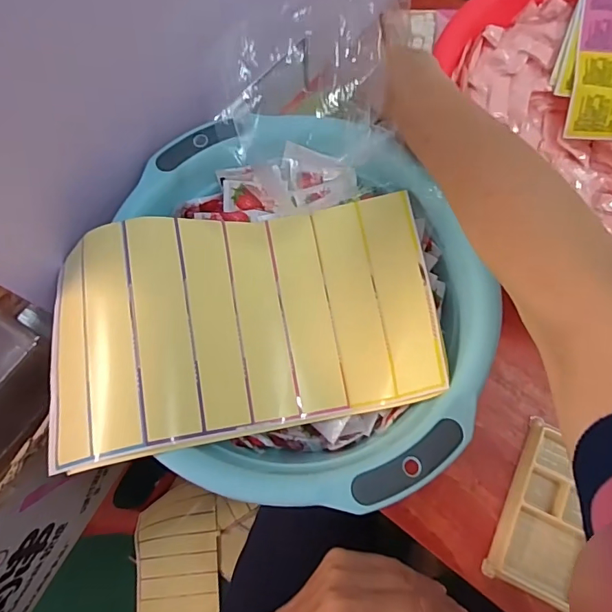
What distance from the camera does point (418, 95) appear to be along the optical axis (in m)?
0.327

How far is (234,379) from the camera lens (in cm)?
34.7

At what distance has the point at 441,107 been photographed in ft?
1.021

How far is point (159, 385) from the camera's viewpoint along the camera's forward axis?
1.082 feet

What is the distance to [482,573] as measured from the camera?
37.2 cm

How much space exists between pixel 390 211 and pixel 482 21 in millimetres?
213

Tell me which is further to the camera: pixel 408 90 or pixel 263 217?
pixel 263 217

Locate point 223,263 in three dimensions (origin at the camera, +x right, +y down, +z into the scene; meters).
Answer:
(-0.068, -0.035, 0.370)

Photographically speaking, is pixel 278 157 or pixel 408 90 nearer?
pixel 408 90

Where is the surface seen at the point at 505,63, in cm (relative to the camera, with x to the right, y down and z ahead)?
(18.6, -22.7, 42.1)

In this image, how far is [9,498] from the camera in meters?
0.416

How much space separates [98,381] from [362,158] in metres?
0.268

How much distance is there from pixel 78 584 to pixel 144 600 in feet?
0.465

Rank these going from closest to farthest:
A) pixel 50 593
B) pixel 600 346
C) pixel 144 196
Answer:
pixel 600 346
pixel 144 196
pixel 50 593

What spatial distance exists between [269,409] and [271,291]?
97 millimetres

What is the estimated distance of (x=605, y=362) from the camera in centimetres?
21.5

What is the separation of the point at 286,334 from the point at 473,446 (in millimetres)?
197

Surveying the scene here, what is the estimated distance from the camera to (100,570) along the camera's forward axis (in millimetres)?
877

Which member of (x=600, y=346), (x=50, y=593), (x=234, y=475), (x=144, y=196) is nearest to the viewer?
(x=600, y=346)

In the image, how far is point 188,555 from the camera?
958 millimetres

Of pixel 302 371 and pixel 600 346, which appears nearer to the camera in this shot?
pixel 600 346

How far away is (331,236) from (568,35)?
29.4 centimetres

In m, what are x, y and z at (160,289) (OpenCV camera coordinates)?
(-0.109, -0.013, 0.338)
